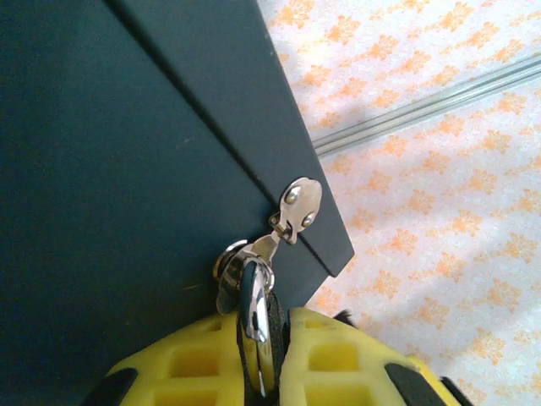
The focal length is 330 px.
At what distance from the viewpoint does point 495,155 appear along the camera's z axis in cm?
67.1

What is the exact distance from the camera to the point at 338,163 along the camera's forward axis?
2.568ft

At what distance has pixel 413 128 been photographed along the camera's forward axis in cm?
74.6

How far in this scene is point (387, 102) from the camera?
2.364ft

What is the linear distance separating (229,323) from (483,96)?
2.735 feet

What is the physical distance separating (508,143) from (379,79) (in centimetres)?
29.6

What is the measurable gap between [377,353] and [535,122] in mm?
819

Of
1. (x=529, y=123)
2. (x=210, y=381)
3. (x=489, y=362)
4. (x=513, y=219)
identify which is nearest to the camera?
(x=210, y=381)

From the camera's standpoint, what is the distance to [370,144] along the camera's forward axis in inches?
30.32

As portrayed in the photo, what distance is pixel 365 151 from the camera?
0.768 meters

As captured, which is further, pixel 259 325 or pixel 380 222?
pixel 380 222

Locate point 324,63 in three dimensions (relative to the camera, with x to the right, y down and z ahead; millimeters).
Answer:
(103, -249, 590)

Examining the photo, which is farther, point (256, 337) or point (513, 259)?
point (513, 259)

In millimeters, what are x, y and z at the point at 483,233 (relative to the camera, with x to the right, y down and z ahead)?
(418, 56, 633)

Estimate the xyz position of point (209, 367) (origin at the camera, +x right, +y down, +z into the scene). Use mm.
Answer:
(-12, 34, 68)

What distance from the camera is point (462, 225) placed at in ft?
2.130

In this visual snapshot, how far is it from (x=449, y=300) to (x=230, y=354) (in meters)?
0.667

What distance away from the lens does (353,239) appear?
28.07 inches

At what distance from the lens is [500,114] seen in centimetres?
69.3

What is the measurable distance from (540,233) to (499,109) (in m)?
0.270

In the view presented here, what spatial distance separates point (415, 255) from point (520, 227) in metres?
0.192

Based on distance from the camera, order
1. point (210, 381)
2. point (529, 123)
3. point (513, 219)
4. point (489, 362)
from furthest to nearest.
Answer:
point (529, 123) > point (513, 219) > point (489, 362) > point (210, 381)

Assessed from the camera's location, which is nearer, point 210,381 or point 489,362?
point 210,381
